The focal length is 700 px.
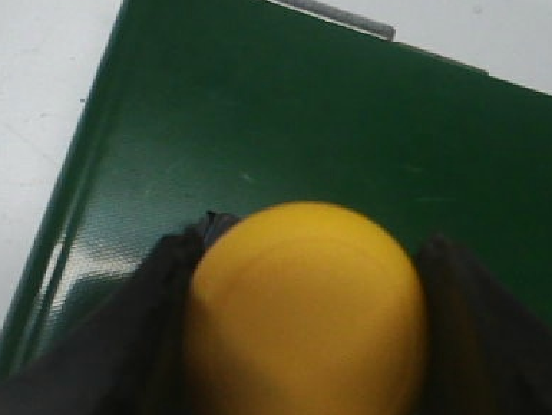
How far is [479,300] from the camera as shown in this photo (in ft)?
0.323

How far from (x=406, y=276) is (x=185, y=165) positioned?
0.093 m

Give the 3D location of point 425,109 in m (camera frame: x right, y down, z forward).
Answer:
(0.045, -0.029, 0.207)

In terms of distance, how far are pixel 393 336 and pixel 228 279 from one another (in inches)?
1.05

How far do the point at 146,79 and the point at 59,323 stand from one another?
0.066 meters

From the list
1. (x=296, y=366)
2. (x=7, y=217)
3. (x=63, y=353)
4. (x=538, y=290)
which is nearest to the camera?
(x=63, y=353)

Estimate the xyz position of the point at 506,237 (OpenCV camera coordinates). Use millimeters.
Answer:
(68, 9, 206)

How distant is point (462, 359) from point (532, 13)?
0.796ft

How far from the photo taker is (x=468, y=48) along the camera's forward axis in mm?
290

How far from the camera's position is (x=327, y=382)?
0.108m

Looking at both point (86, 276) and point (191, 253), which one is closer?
point (191, 253)

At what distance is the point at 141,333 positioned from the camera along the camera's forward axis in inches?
3.54

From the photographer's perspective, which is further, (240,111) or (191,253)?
(240,111)

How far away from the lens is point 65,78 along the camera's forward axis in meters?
0.258

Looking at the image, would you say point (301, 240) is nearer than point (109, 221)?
Yes

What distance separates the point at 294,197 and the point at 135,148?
0.045m

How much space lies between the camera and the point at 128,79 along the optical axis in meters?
0.192

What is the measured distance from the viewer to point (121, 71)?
0.634ft

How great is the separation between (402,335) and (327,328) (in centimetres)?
1.2

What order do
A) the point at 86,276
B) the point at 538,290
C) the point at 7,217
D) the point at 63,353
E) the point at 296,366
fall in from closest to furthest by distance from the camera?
the point at 63,353 → the point at 296,366 → the point at 86,276 → the point at 538,290 → the point at 7,217

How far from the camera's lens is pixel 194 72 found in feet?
0.640

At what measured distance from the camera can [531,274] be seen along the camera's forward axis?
20.6 centimetres

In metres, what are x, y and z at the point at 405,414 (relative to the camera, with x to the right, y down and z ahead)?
(0.020, 0.031, 0.112)
